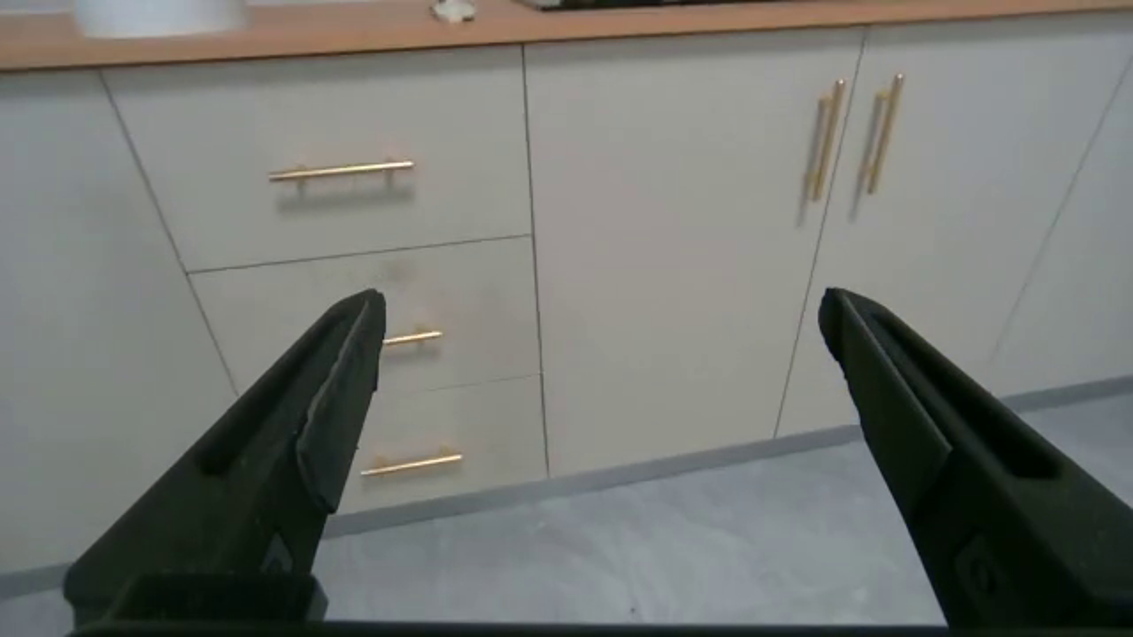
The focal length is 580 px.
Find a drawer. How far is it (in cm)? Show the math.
Location: (231, 122)
Opposite edges: (146, 170), (524, 149)
Size in the image = √((524 - 146)² + (170 - 149)²) = 379 px
Real size ≈ 41.0 cm
Depth = focal length · real size / size in the image = 580 · 41.0 / 379 = 62.7 cm
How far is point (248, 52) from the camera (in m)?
0.570
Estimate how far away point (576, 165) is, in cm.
73.8
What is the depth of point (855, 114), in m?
0.775
